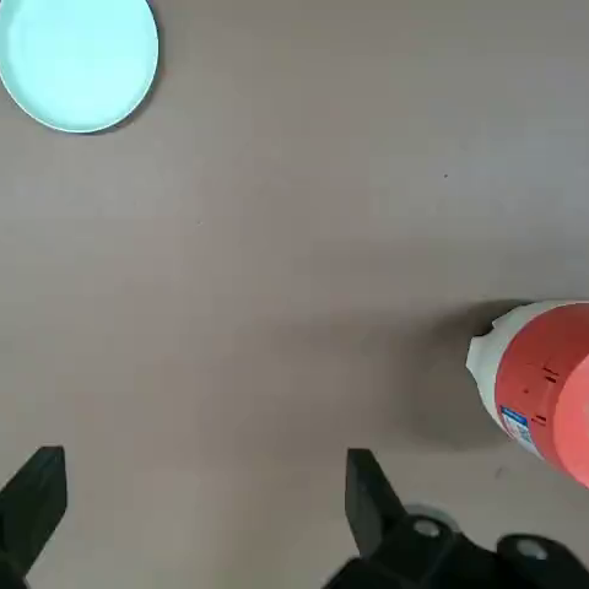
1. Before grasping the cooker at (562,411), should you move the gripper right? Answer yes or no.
Yes.
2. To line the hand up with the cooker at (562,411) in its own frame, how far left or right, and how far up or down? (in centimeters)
30.2 cm to the right / 8.4 cm down.
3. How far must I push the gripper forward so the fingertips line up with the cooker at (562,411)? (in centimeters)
About 26.9 cm.
